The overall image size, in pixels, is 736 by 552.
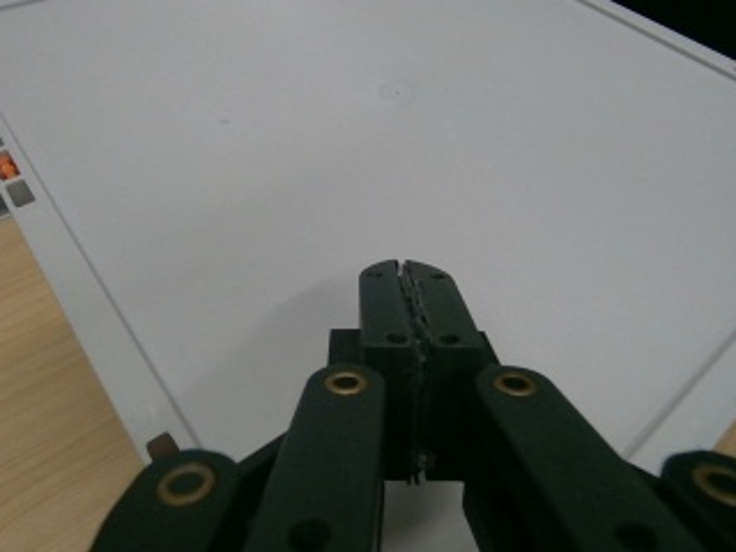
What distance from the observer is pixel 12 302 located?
296 mm

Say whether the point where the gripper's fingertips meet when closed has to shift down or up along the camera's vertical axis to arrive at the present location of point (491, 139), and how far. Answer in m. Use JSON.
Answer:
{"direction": "up", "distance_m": 0.051}

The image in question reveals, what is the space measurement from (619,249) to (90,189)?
0.141 m

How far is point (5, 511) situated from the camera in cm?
22.8

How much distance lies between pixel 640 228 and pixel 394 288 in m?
0.087

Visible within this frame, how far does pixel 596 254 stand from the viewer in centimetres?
13.3

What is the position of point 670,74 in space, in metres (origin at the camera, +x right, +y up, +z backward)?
(0.113, 0.076, -0.190)

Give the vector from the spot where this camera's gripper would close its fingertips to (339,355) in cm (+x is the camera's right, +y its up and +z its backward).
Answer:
(-1.0, -0.6, 2.8)

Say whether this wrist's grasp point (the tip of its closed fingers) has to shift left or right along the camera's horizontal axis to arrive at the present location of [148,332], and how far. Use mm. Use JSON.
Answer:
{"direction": "left", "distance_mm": 53}

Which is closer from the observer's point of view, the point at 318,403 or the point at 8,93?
the point at 318,403

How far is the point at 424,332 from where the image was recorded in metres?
0.082

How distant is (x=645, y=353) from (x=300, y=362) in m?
0.078

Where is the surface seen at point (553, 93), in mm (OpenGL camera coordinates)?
(65, 64, -177)

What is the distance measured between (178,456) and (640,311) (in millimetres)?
110

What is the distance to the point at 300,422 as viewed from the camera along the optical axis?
63mm

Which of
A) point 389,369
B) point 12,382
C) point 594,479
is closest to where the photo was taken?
point 594,479

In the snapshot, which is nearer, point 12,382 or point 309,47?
point 309,47

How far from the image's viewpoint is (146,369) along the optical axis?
9.9 centimetres

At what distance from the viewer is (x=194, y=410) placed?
0.319ft

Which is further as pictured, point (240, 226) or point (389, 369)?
point (240, 226)

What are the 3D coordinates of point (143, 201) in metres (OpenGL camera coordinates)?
(-0.059, 0.020, -0.129)

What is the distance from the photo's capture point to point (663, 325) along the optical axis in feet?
0.396

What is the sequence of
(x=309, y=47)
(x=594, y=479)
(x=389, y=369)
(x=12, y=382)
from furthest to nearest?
1. (x=12, y=382)
2. (x=309, y=47)
3. (x=389, y=369)
4. (x=594, y=479)

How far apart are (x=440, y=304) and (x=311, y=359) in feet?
0.111

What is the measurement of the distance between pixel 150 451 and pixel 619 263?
0.119 m

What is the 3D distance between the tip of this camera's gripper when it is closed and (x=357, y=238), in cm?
2.5

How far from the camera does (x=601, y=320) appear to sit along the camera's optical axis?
0.394 feet
